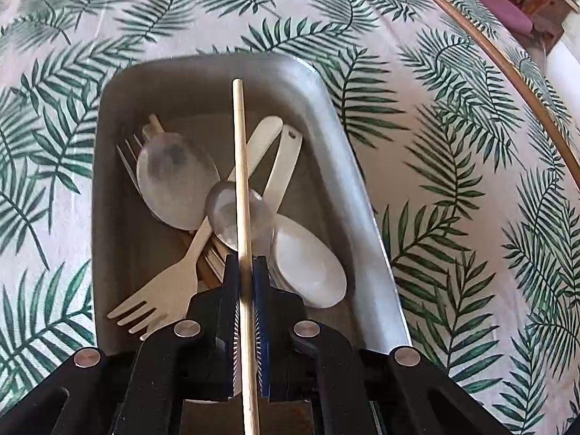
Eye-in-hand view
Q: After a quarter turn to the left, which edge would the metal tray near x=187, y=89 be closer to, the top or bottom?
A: bottom
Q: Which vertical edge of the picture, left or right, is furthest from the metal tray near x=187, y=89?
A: right
